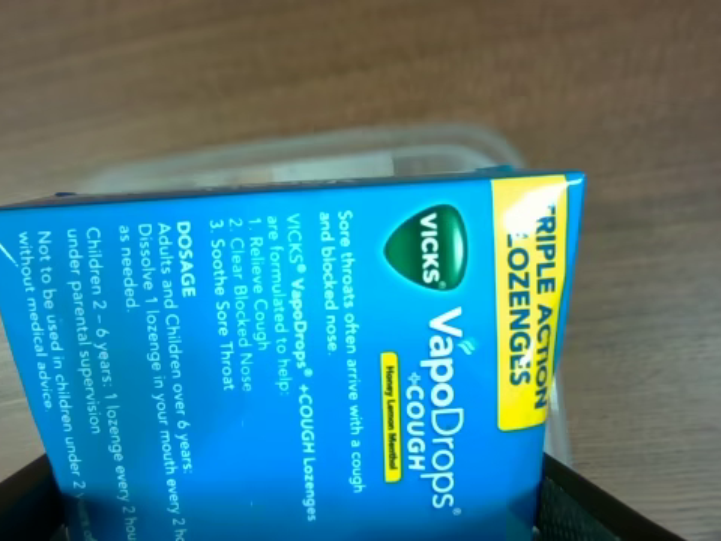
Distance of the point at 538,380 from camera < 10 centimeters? yes
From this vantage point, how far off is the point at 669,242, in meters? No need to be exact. roughly 0.23 meters
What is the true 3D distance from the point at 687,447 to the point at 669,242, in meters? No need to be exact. roughly 0.09 meters
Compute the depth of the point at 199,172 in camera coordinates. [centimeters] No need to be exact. roughly 24 centimeters
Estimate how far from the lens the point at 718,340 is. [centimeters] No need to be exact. roughly 22 centimeters
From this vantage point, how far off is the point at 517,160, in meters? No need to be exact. roughly 0.23 meters
